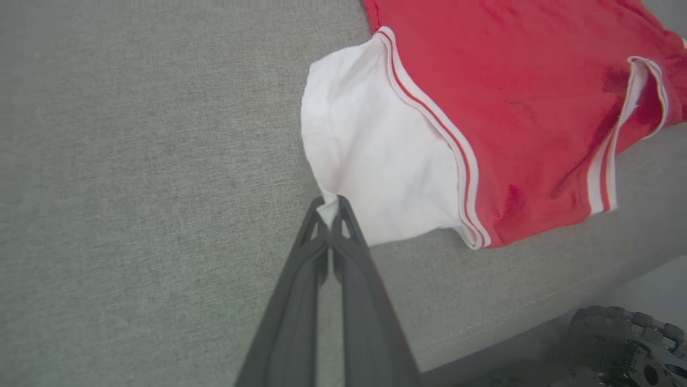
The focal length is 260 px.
In this photo, does the surface at (506, 113) lie less than 20 in from the point the shot was taken from? Answer yes or no.
yes
Which is closest to the camera between the surface at (623, 184) and the surface at (85, 271)?
surface at (85, 271)
the camera and the surface at (431, 271) less than 2.9 in apart? Answer yes or no.
no
Estimate depth: the surface at (74, 97). Give it in inches.
6.3
Guess how far the surface at (88, 188) is from the lens. Give it in inches.
5.7
How far back from the lens is the surface at (114, 123)? Give it in inches.
6.2
